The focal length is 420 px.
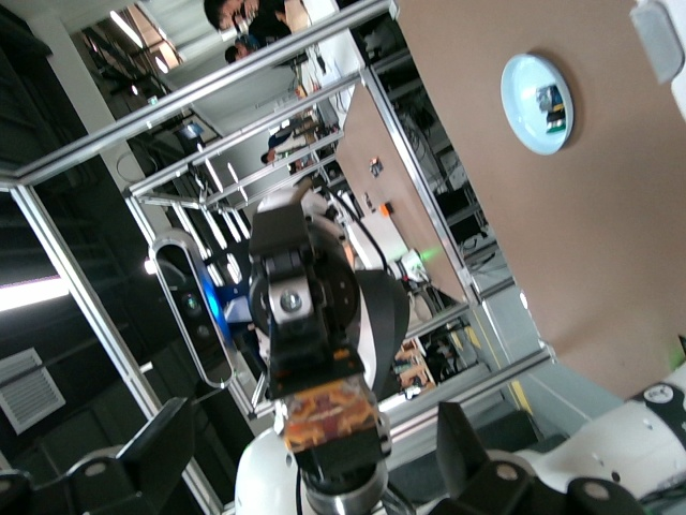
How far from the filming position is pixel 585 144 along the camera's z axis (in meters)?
0.698

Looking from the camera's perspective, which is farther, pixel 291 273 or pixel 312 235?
pixel 312 235

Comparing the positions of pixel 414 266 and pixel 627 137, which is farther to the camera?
pixel 414 266

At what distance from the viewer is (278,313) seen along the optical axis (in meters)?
0.169

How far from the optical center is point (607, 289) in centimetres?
83.9

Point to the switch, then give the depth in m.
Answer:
(553, 108), 0.696 m

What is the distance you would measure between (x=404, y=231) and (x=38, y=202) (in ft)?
6.393

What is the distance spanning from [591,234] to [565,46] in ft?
1.161

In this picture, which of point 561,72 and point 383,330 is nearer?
point 383,330

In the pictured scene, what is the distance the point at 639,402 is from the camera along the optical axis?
0.629m

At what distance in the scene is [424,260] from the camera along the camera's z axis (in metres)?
2.491

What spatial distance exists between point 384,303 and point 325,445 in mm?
270

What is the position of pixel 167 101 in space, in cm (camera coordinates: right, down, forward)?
(-49.9, -44.3, 115.5)

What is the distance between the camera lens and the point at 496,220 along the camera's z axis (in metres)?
1.204

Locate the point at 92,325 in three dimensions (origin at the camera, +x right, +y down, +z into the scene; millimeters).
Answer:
(-746, 195, 1214)

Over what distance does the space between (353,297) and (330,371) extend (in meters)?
0.108

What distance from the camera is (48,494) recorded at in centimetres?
10.3

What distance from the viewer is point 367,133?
2.376 metres
